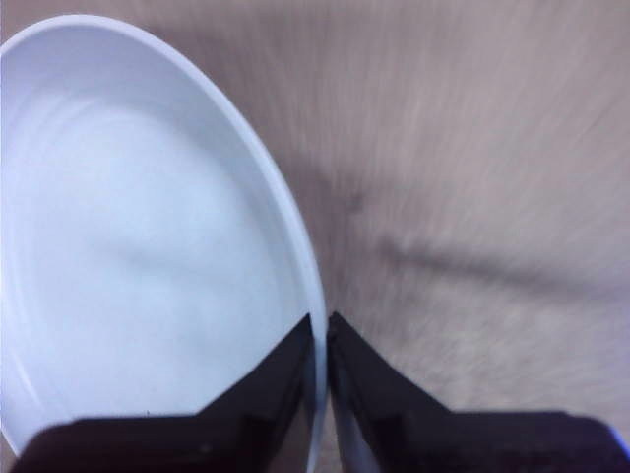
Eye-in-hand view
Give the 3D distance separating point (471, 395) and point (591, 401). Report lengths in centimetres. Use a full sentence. Going straight from point (471, 395) to point (591, 401) covers 3.8 cm.
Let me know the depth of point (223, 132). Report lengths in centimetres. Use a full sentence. Point (223, 132) has a depth from the camera of 14.9 cm.
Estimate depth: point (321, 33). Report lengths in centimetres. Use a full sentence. The depth of point (321, 33) is 17.4 cm.
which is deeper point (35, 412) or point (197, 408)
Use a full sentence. Between point (35, 412) and point (197, 408), the object deeper in the scene is point (35, 412).
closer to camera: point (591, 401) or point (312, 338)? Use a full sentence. Of point (591, 401) and point (312, 338), the shallower in depth is point (312, 338).
